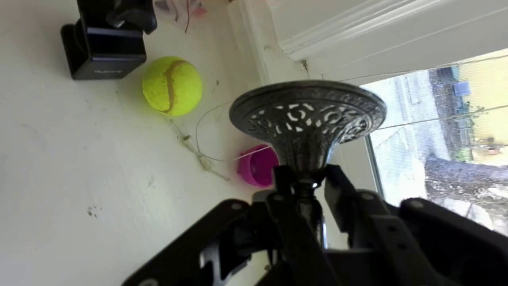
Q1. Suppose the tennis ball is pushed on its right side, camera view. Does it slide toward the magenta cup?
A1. no

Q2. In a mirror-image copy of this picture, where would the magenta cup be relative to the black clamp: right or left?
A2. left

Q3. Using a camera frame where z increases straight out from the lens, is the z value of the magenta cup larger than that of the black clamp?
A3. yes

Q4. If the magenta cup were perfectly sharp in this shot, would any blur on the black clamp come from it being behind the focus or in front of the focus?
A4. in front of the focus

